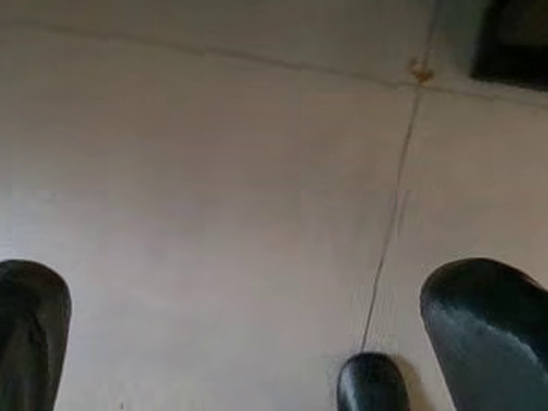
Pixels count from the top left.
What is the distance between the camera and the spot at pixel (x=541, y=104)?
The spot at pixel (x=541, y=104) sits about 635 millimetres away.
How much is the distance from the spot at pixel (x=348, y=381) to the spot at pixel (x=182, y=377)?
They're about 170 millimetres apart.
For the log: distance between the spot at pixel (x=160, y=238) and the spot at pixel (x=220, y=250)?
Straight line: 65 millimetres.
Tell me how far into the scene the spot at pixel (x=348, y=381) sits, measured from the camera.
Looks like 606 millimetres.
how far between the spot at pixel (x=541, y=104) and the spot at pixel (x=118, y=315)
About 472 millimetres, straight-line.
